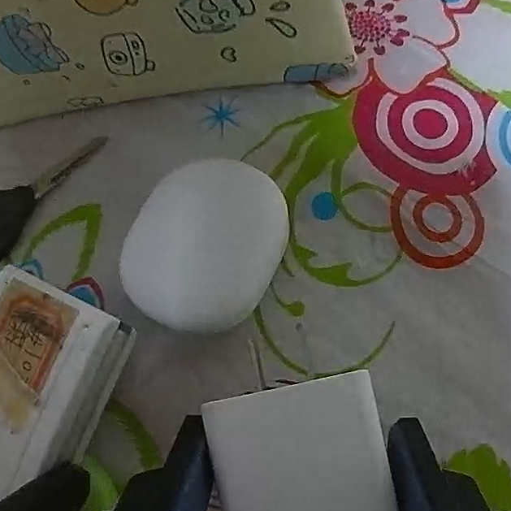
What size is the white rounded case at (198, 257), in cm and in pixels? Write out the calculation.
Actual size ≈ 5.4 cm
Edge pixels: (165, 326), (245, 164)
Size in pixels = √((245 - 165)² + (326 - 164)²) = 181 px
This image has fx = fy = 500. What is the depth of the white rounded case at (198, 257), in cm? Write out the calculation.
Distance = focal length · actual size / size in pixels = 500 · 5.4 / 181 = 14.9 cm
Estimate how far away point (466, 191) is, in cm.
15.2
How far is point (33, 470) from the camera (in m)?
0.108
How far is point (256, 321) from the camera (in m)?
0.151
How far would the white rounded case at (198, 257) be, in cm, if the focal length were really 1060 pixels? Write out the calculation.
Distance = focal length · actual size / size in pixels = 1060 · 5.4 / 181 = 31.6 cm
